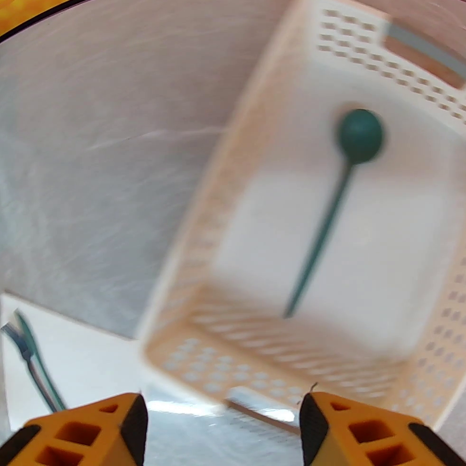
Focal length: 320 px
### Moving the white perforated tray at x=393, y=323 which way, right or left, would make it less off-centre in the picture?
Left

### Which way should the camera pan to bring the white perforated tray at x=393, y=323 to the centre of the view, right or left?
Right

